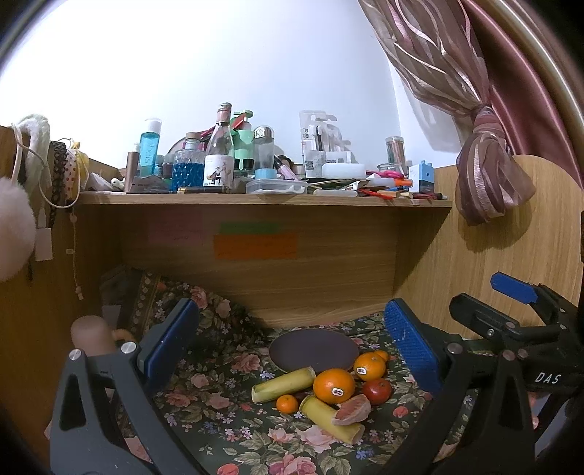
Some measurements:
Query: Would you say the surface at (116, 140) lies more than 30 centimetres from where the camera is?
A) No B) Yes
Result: B
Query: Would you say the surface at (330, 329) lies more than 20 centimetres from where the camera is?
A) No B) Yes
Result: B
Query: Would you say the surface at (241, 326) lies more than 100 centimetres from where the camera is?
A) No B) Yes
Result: A
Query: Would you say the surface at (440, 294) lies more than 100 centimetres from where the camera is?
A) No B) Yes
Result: A
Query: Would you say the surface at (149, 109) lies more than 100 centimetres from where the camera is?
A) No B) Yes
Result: A
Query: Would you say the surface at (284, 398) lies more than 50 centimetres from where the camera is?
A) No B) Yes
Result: A
